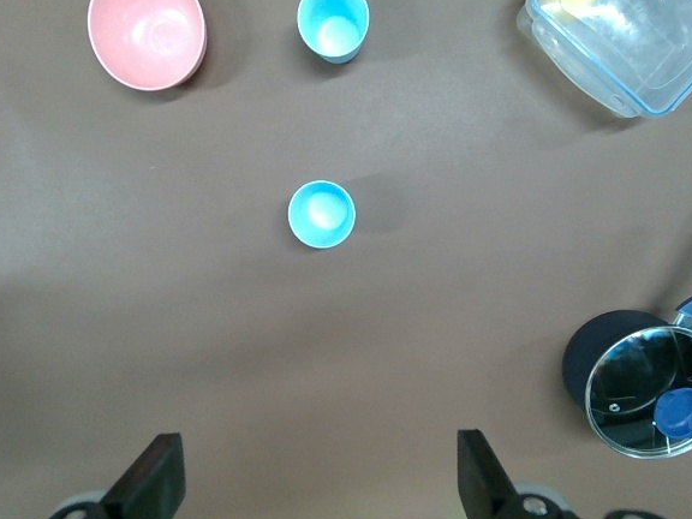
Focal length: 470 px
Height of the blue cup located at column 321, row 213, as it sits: 27 millimeters
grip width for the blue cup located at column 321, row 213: 83 millimeters
